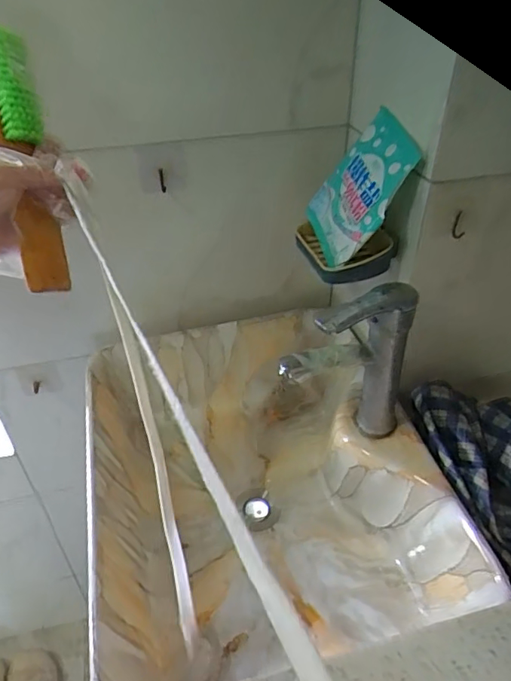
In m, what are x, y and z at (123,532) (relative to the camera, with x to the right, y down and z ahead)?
(-0.144, 0.208, 0.564)

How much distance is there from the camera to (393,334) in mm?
495

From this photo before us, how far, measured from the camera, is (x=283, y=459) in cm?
70.4

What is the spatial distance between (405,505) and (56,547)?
77.6 centimetres

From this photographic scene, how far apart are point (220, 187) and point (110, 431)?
344 mm

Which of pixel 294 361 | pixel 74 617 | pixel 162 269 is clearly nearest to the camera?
pixel 294 361

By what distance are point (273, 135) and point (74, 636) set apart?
1175mm

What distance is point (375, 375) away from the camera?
21.44 inches

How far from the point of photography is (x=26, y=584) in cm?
109.1

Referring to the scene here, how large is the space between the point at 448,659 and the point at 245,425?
17.61 inches

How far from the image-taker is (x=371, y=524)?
611 mm

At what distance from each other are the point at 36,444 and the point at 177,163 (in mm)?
522

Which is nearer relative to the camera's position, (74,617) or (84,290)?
(84,290)

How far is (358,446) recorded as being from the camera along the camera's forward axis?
0.604 meters

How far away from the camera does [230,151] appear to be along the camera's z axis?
25.31 inches

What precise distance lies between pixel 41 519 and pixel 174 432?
1.393ft

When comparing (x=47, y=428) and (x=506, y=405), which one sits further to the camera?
(x=47, y=428)

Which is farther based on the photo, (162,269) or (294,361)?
(162,269)

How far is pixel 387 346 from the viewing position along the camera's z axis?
0.506m

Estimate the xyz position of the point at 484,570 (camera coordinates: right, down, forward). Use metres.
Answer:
(0.212, 0.213, 0.480)

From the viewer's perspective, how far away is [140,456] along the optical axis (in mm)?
721

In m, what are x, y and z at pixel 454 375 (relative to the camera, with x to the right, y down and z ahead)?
(0.269, 0.047, 0.703)

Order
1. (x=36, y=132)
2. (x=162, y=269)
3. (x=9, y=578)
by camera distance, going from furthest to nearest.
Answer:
(x=9, y=578) → (x=162, y=269) → (x=36, y=132)
